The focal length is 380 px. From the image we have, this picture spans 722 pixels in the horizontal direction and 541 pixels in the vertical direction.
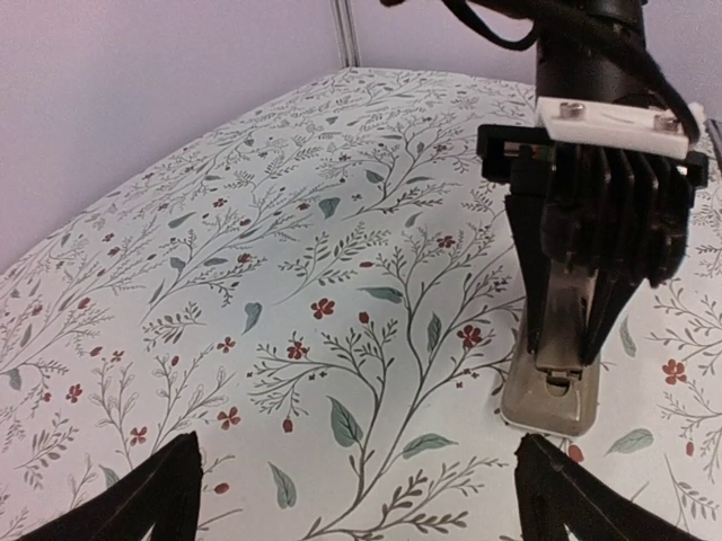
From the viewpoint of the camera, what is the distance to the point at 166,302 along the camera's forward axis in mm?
278

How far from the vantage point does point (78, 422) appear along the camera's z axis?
200mm

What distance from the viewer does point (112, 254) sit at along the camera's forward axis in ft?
1.13

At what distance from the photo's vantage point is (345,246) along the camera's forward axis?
29.6cm

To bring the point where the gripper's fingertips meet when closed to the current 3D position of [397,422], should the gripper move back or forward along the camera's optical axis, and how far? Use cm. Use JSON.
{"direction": "forward", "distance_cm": 9.1}

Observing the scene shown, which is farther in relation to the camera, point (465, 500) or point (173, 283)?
point (173, 283)

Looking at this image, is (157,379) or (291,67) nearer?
(157,379)

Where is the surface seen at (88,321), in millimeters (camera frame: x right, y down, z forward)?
(-232, 49, 274)

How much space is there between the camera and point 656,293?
0.694 ft

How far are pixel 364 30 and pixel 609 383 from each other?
2.679ft

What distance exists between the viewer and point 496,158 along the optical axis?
147mm

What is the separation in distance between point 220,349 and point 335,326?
77 millimetres

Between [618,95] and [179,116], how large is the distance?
597mm

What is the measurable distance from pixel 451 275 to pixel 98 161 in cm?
50.9

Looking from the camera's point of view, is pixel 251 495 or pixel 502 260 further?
pixel 502 260

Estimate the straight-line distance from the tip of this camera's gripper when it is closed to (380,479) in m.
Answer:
0.09

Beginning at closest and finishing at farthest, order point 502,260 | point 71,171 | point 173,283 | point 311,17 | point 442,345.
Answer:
point 442,345 → point 502,260 → point 173,283 → point 71,171 → point 311,17

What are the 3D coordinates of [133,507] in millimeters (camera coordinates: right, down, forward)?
(-46, 49, 59)

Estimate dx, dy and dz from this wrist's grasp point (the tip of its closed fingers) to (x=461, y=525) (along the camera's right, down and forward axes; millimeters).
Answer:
(46, 63, 46)

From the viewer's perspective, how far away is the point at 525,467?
8.7 cm

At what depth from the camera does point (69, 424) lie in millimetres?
199

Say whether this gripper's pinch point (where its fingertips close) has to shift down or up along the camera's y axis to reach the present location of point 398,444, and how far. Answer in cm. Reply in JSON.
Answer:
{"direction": "down", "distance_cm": 3.7}

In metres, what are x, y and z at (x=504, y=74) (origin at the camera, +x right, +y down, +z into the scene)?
(0.271, -0.350, 0.615)

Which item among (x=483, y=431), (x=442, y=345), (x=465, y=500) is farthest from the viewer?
(x=442, y=345)

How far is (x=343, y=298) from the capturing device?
0.26 metres

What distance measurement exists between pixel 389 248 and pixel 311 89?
49.4 centimetres

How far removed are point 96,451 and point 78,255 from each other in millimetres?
267
